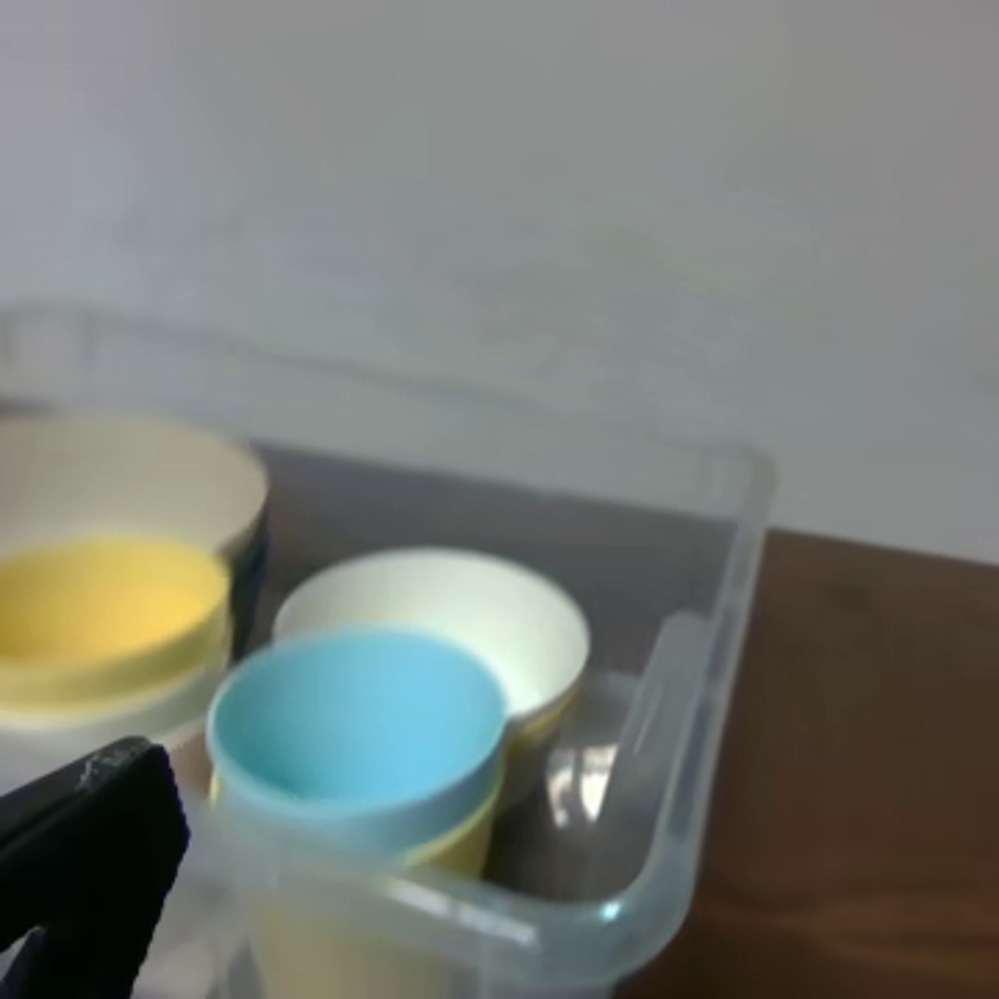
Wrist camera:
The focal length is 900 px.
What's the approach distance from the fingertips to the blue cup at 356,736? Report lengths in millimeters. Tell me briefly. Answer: 135 mm in the pointing direction.
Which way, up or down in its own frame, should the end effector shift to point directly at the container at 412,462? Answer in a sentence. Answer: Move down.
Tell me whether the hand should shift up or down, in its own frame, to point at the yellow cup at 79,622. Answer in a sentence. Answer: You'd move down.
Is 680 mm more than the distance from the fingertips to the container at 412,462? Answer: yep
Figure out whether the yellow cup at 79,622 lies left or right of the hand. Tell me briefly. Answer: Left, that's it.
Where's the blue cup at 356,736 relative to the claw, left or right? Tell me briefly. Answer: Left, no doubt.
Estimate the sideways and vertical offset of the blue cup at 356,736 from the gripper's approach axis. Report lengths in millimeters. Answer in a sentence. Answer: It's 70 mm left and 100 mm down in the gripper's frame.
